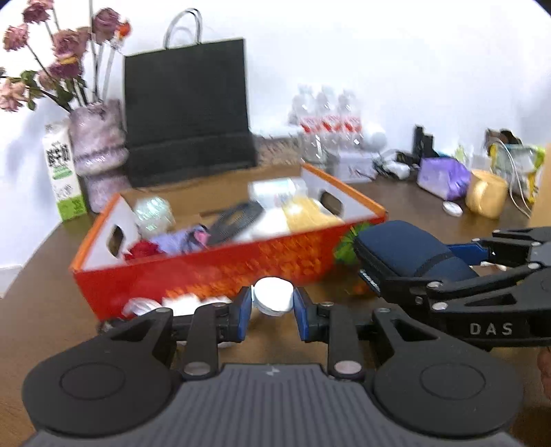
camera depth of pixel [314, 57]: 21.7in.
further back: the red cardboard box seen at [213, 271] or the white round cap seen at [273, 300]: The red cardboard box.
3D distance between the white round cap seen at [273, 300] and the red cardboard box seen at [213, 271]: 3.6in.
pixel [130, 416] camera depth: 1.4in.
